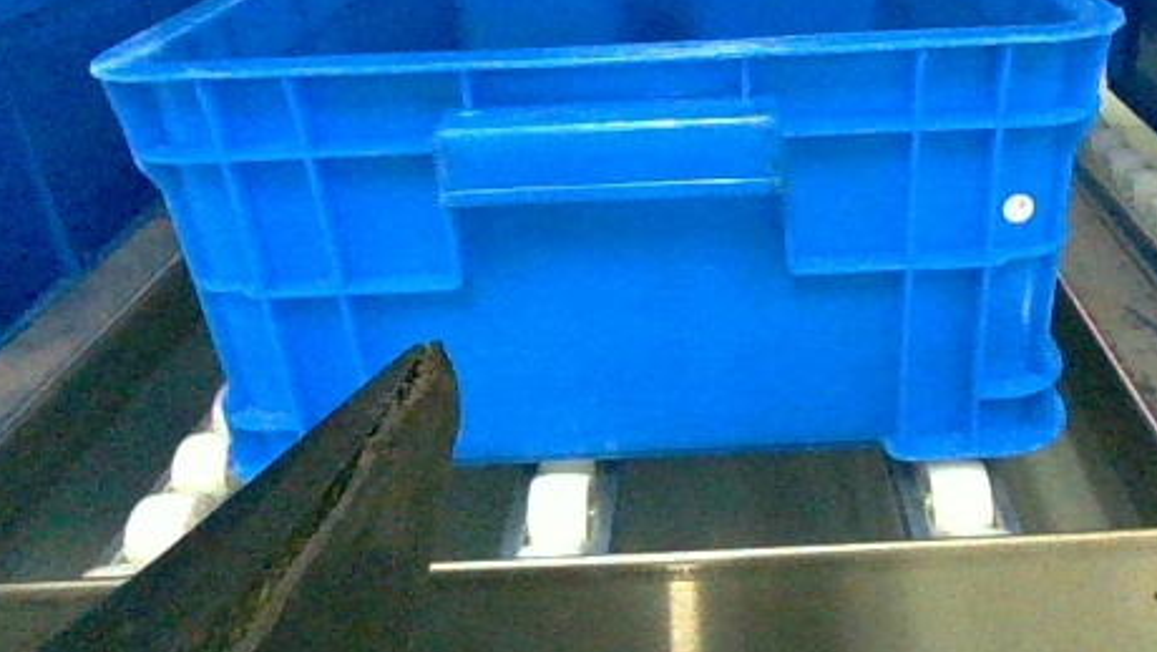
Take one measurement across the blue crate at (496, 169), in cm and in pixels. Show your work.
Actual size ≈ 28.9 cm
Opposite edges: (154, 178), (1072, 155)
Size in the image = sqrt((1072 - 154)^2 + (178 - 155)^2) = 918 px
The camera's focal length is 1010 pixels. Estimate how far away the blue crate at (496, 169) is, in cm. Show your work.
Distance from the camera = focal length * actual size / size in the image = 1010 * 28.9 / 918 = 31.8 cm
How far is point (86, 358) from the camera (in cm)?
44.9
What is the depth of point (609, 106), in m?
0.294
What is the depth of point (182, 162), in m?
0.305
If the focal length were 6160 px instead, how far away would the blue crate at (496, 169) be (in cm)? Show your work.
Distance from the camera = focal length * actual size / size in the image = 6160 * 28.9 / 918 = 193.9 cm
